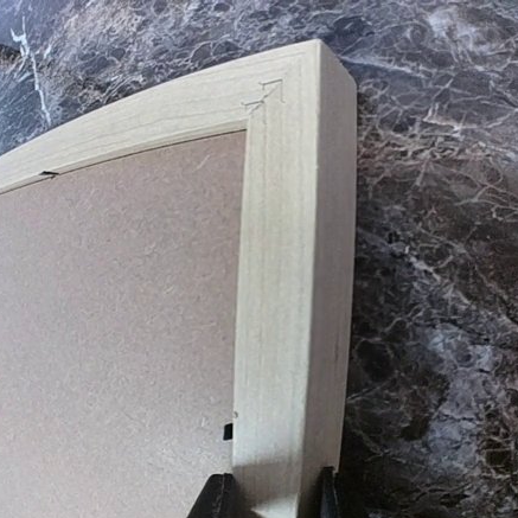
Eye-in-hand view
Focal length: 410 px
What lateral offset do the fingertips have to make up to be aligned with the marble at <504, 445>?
Right: 5.4 centimetres.
